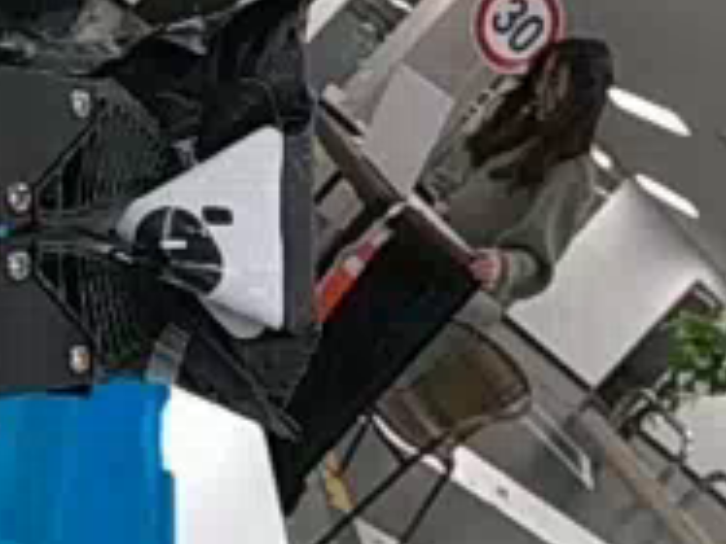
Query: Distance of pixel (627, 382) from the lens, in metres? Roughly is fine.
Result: around 6.18 metres
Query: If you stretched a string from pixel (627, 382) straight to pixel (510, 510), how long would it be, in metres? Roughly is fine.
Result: around 2.22 metres
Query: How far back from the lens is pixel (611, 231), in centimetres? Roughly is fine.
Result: around 629 centimetres
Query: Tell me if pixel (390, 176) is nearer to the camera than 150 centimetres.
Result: no
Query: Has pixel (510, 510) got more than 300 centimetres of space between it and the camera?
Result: yes
